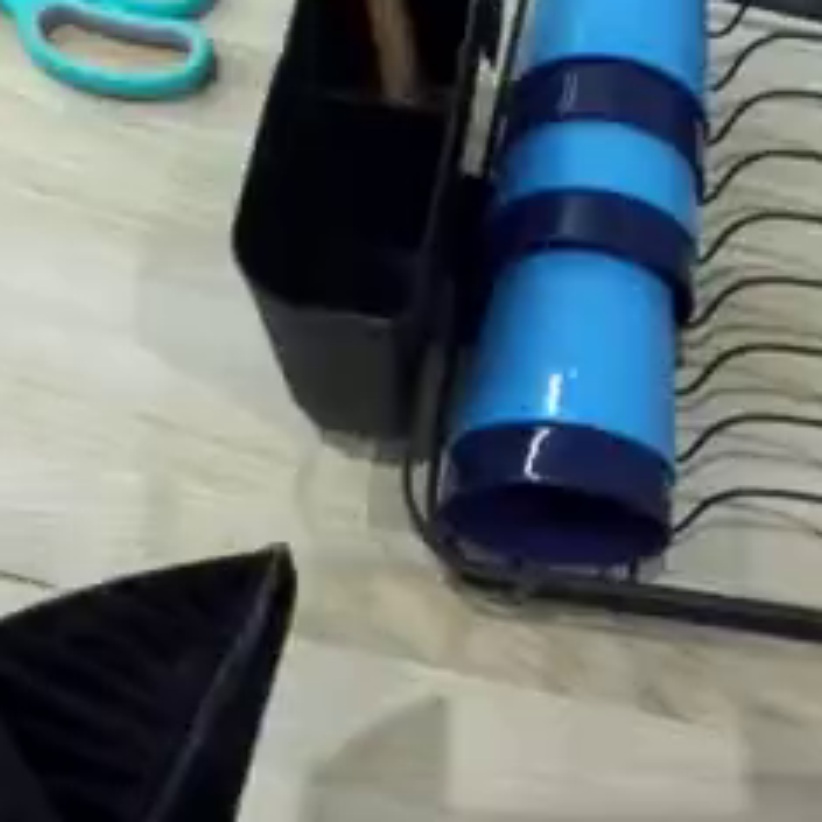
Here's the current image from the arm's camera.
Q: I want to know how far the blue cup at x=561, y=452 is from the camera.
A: I'd estimate 38 centimetres.
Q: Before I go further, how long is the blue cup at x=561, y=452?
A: My estimate is 10 centimetres.
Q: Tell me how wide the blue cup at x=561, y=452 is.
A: Around 6 centimetres, I'd say.
